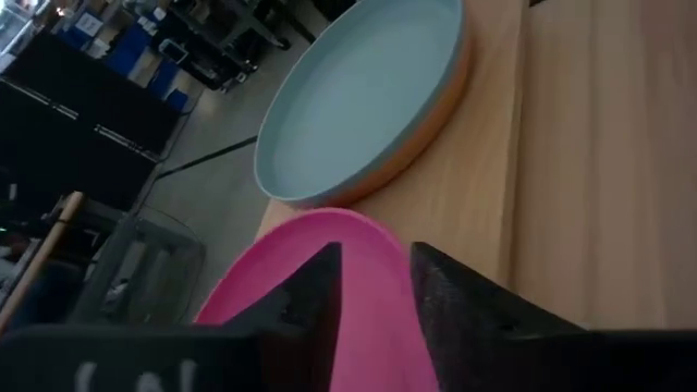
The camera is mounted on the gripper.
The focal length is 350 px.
Question: How far away along the pointing direction is the light blue plate near column 365, row 93 from the gripper fingertips? Use a full sentence.
Answer: In the gripper's forward direction, the gap from the tips to the light blue plate near column 365, row 93 measures 180 mm.

Question: How long is a straight line from the fingertips to the magenta plate near column 371, row 285? Use a full sentence.
Answer: Measured at the fingertips, my distance to the magenta plate near column 371, row 285 is 69 mm.

